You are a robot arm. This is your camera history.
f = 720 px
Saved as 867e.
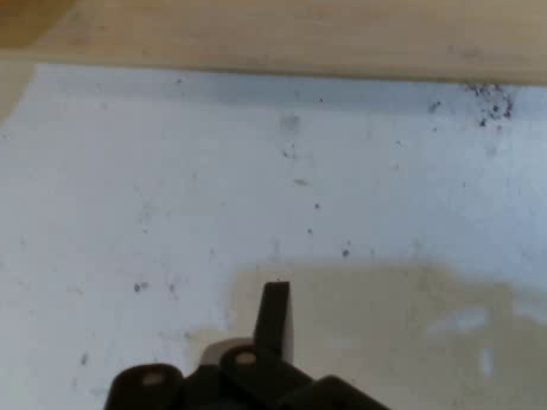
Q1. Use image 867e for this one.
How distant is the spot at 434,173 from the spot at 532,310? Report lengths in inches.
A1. 2.4 in

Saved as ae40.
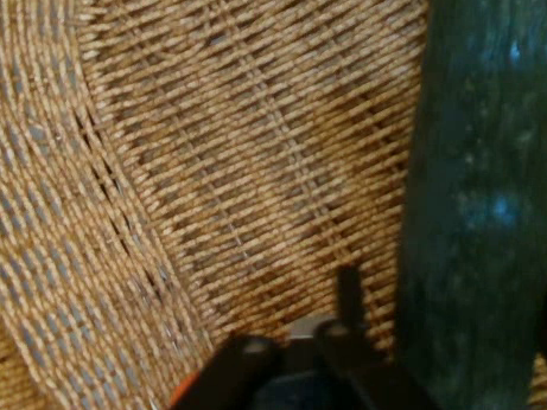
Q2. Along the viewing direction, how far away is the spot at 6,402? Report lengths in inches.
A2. 9.0 in

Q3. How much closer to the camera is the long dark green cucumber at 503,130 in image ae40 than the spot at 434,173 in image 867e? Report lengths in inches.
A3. 3.8 in

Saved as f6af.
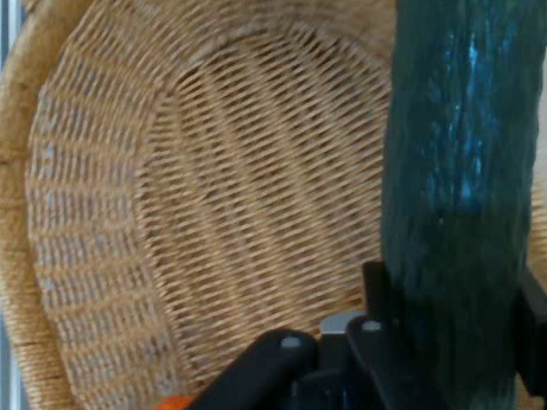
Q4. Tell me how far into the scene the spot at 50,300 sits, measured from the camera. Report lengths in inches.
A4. 15.5 in

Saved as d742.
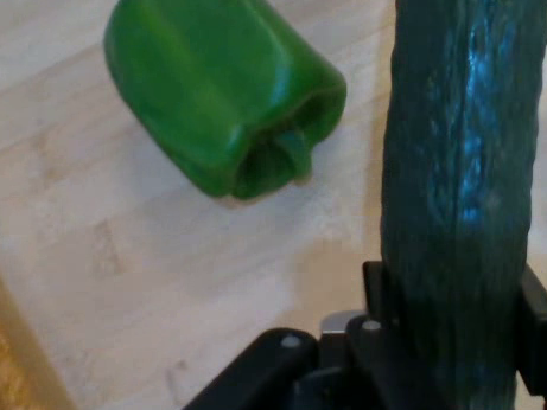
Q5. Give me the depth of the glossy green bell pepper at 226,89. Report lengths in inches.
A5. 9.6 in

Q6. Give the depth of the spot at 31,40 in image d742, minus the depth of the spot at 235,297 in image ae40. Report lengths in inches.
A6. 2.5 in

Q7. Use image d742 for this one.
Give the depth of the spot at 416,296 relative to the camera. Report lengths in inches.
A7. 6.1 in

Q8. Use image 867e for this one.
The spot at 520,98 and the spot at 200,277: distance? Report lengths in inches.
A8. 5.5 in

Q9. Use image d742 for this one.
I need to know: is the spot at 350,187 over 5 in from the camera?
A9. Yes

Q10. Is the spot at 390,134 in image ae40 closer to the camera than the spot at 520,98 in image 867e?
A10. Yes

